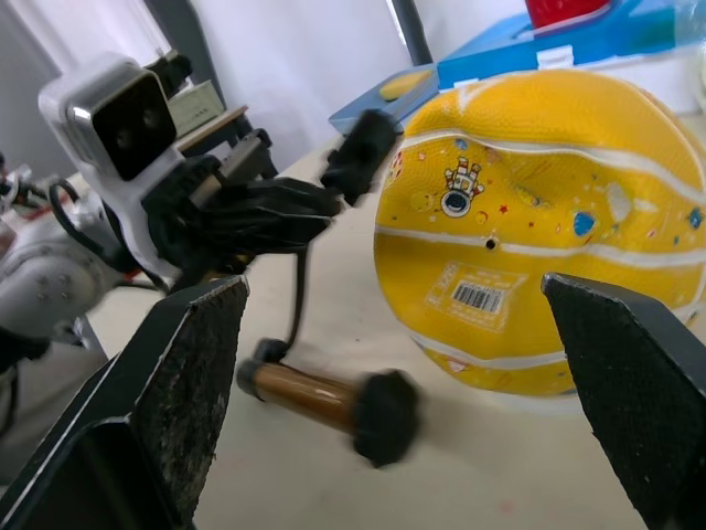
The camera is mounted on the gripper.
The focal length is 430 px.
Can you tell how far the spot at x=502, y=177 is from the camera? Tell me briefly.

Around 8.3 in.

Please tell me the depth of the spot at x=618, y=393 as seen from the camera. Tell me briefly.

That's 2.9 in.

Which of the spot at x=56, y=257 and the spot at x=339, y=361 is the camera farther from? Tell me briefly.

The spot at x=339, y=361 is farther.

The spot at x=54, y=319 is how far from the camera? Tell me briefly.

Roughly 10.5 in from the viewpoint.

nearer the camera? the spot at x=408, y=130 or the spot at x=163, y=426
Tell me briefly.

The spot at x=163, y=426, I think.

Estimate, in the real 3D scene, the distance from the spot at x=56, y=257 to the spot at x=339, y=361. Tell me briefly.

About 7.7 in.

